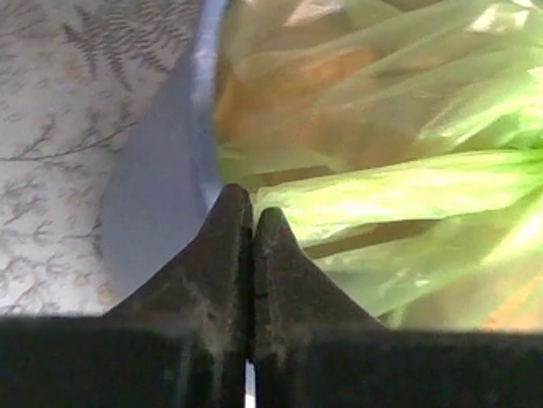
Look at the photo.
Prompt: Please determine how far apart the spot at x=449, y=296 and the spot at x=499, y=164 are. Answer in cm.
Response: approx. 4.5 centimeters

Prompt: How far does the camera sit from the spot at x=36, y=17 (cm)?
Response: approx. 45.2 centimeters

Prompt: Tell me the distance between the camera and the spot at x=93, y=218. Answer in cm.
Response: approx. 44.4 centimeters

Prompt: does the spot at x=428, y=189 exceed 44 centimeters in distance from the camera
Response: no

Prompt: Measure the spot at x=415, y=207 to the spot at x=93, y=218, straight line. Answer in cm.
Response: approx. 30.3 centimeters

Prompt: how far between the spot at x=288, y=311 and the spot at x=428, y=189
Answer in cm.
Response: approx. 11.9 centimeters

